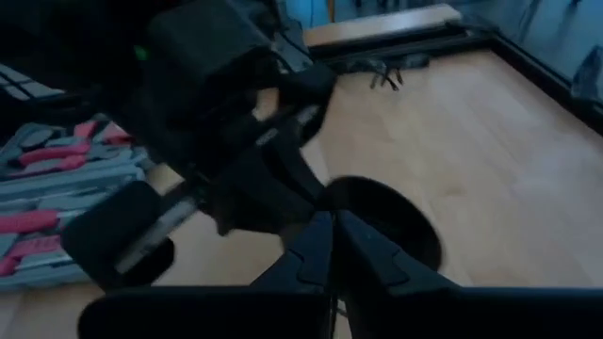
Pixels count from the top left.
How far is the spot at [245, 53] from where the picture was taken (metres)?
The spot at [245, 53] sits about 0.140 m away.
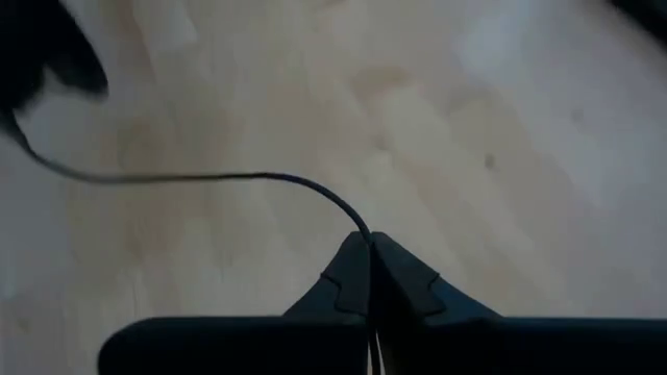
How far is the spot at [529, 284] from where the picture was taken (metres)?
The spot at [529, 284] sits about 0.187 m away.
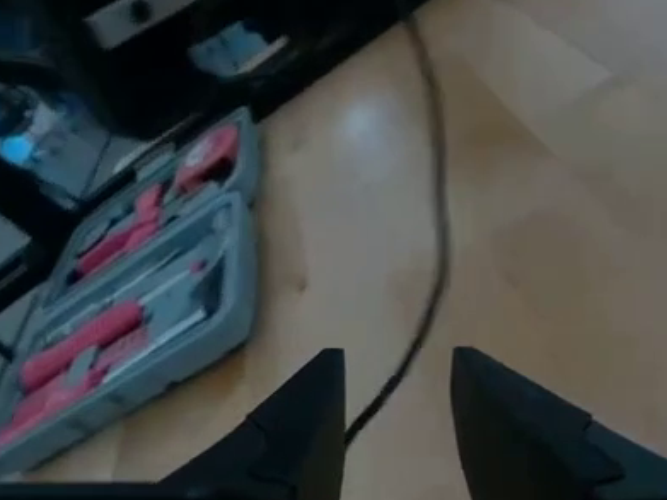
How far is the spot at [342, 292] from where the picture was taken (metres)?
The spot at [342, 292] sits about 0.266 m away.
